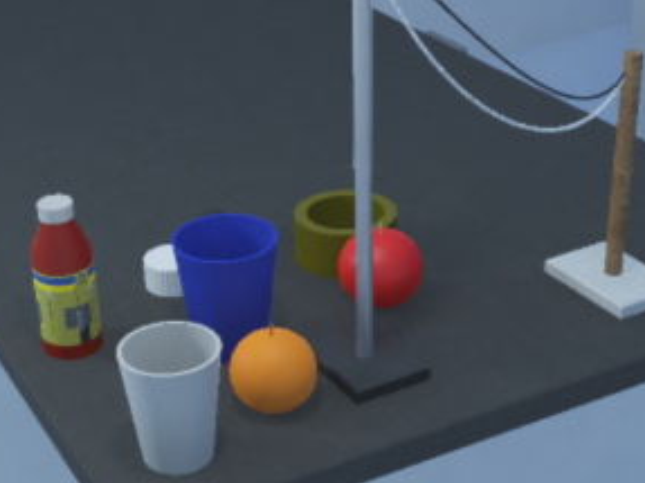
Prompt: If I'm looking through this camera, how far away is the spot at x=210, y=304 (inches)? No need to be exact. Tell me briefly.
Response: It's 45 inches away.

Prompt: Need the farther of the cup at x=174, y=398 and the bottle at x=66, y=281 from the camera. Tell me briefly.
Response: The bottle is further away.

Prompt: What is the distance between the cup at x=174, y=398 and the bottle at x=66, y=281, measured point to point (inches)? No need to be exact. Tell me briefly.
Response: I'd say 8 inches.

